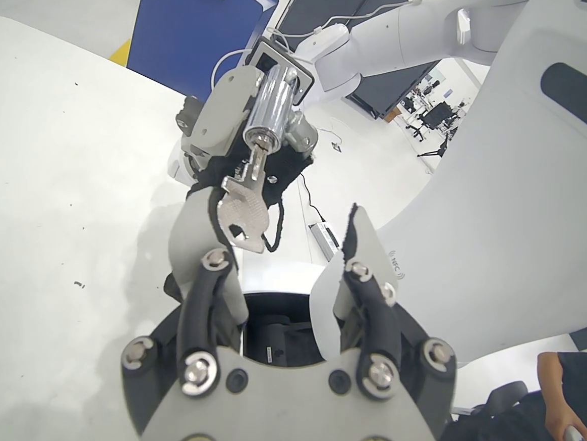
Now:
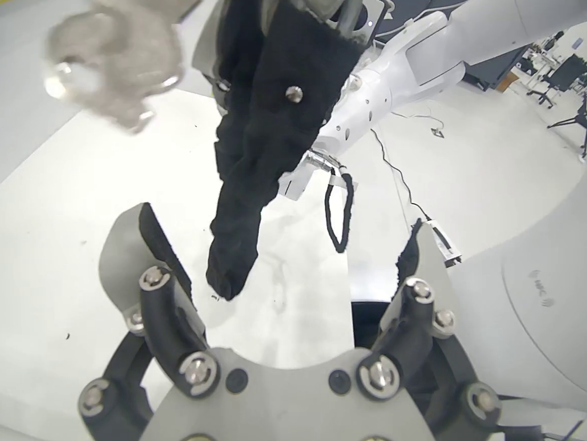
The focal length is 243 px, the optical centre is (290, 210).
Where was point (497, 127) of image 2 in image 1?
[381, 150]
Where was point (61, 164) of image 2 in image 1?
out of view
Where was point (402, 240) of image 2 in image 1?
[299, 238]
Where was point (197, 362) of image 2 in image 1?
on the gripper
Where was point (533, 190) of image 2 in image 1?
[402, 203]
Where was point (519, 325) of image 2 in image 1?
hidden
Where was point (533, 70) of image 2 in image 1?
[413, 109]
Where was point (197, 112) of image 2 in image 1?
[81, 69]
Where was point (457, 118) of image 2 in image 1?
[353, 137]
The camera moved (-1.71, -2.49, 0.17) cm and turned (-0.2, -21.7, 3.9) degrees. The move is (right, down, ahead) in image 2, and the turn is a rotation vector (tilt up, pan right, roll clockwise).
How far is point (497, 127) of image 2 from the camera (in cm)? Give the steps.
Match in image 1: (381, 150)
Lens distortion: too large to triangulate
Depth by eye ≈ 287.5 cm
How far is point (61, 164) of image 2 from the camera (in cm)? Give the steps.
Match in image 1: out of view, so can't triangulate
Depth by eye ≈ 40.7 cm
